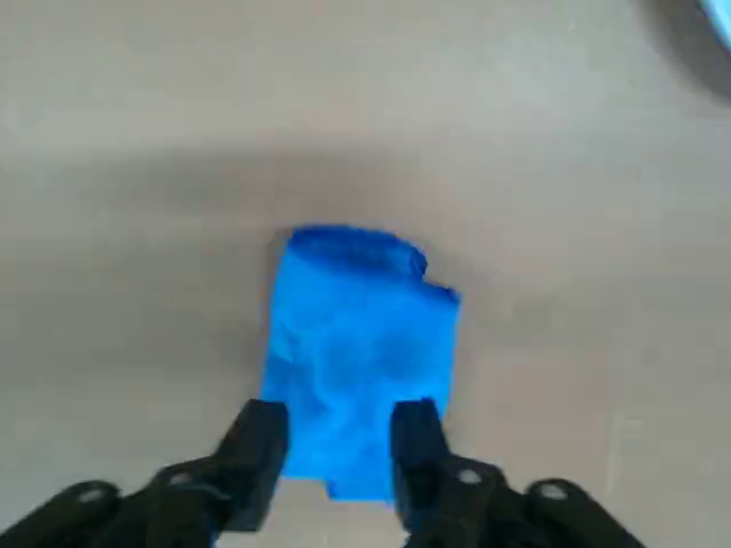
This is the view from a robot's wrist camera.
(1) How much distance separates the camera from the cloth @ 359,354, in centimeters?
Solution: Approx. 23 cm
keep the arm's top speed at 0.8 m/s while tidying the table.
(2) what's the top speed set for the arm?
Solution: 0.8 m/s
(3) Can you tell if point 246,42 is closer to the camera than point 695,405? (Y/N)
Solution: Y
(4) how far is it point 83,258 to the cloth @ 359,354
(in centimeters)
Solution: Approx. 16 cm
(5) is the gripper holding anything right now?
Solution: its jaws are open on either side of a blue cloth, but it doesn't look like they've closed on it.
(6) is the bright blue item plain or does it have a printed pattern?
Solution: it looks plain, with no printed pattern on it.
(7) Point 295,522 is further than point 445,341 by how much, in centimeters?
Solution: Approx. 7 cm
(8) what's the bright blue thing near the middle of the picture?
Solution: a piece of cloth
